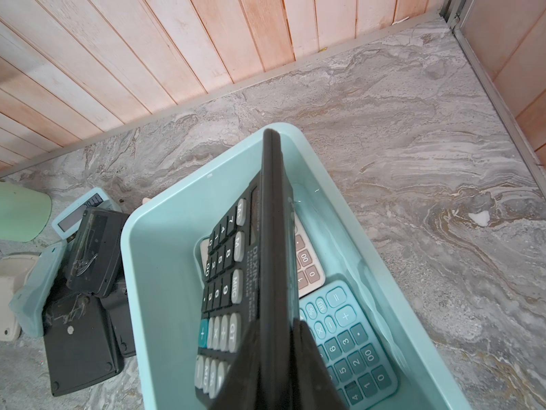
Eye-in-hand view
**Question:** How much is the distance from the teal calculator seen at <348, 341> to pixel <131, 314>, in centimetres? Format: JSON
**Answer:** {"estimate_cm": 22.9}

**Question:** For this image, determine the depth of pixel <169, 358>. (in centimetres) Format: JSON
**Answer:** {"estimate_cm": 21.6}

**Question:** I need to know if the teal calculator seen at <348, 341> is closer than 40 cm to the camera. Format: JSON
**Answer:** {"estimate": true}

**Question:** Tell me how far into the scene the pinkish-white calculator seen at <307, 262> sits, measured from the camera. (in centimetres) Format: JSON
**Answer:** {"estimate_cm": 30.9}

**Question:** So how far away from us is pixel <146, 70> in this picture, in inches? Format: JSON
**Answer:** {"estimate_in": 17.8}

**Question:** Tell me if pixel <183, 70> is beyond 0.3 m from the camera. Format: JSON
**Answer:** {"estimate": true}

